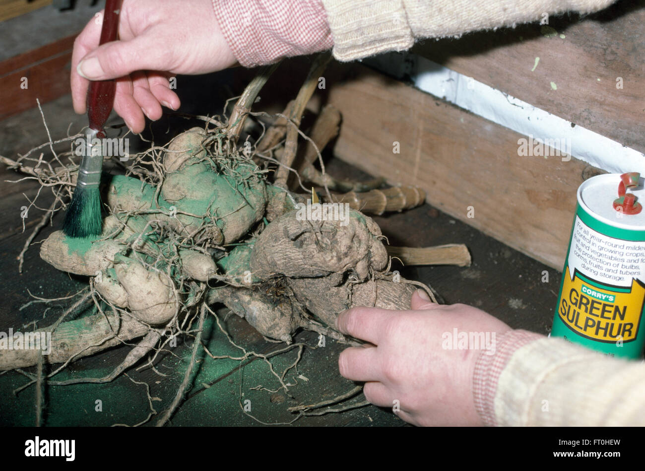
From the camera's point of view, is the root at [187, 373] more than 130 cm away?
no
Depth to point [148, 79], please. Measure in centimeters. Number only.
78.0
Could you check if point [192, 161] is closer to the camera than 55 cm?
no
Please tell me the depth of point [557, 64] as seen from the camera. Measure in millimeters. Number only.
778
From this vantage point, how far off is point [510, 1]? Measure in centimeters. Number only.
70.0
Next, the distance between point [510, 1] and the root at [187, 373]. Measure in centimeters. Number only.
38.4
